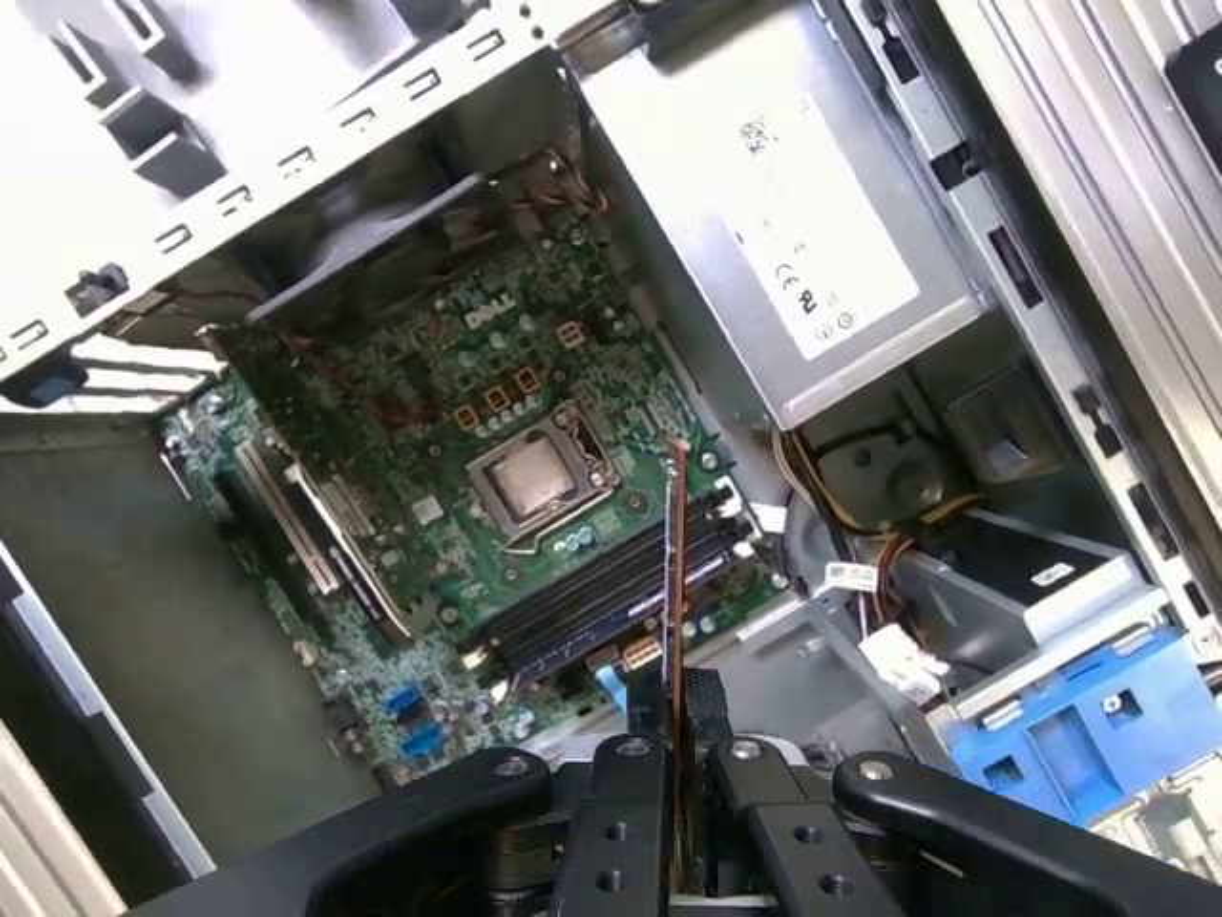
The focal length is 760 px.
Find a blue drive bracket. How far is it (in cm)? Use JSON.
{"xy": [1114, 725], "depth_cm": 24.1}
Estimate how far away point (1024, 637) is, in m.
0.255
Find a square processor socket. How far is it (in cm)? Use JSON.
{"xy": [545, 476], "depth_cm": 38.5}
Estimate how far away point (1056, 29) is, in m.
0.384
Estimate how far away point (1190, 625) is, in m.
0.240
